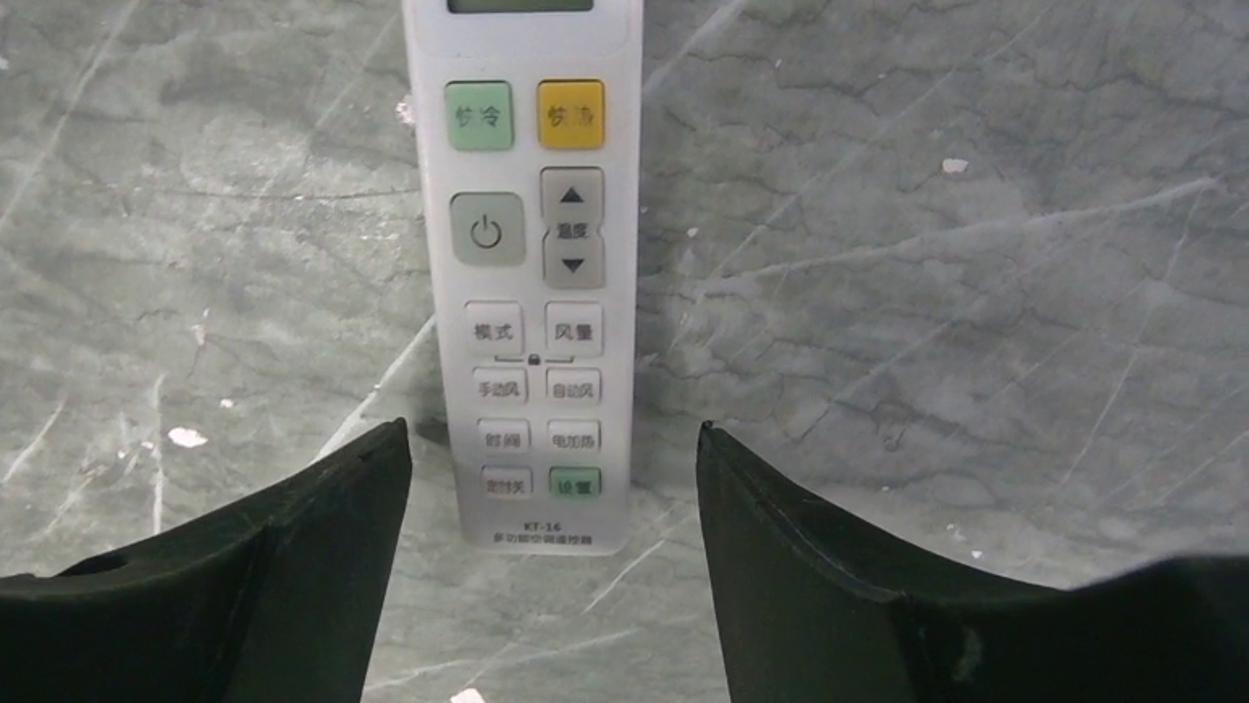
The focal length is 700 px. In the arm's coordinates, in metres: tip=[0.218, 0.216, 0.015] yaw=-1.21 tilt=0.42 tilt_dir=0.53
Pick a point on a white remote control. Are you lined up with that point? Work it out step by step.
White remote control: pixel (522, 33)
Going straight down, the gripper lands at: (549, 440)
Offset right in the image ≈ -0.001 m
Offset up in the image ≈ 0.079 m
Image right, in the arm's axes = (cos(yaw), sin(yaw)) = (cos(-1.21), sin(-1.21)) = (0.353, -0.936)
Image up, in the arm's axes = (-sin(yaw), cos(yaw)) = (0.936, 0.353)
Move = offset right × image right + offset up × image up = -0.001 × (0.353, -0.936) + 0.079 × (0.936, 0.353) = (0.074, 0.029) m
Target = tip + move = (0.218, 0.216) + (0.074, 0.029) = (0.292, 0.245) m
Length of the move = √(0.074² + 0.029²) = 0.079 m
Lined up (within 0.02 m)? 0.079 ≥ 0.02, so no
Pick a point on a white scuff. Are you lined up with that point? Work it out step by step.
White scuff: pixel (185, 437)
Going straight down, the gripper lands at: (549, 440)
Offset right in the image ≈ -0.086 m
Offset up in the image ≈ -0.006 m
Image right, in the arm's axes = (cos(yaw), sin(yaw)) = (cos(-1.21), sin(-1.21)) = (0.353, -0.936)
Image up, in the arm's axes = (-sin(yaw), cos(yaw)) = (0.936, 0.353)
Move = offset right × image right + offset up × image up = -0.086 × (0.353, -0.936) + (-0.006) × (0.936, 0.353) = (-0.036, 0.078) m
Target = tip + move = (0.218, 0.216) + (-0.036, 0.078) = (0.182, 0.294) m
Length of the move = √((-0.036)² + 0.078²) = 0.086 m
Lined up (within 0.02 m)? 0.086 ≥ 0.02, so no
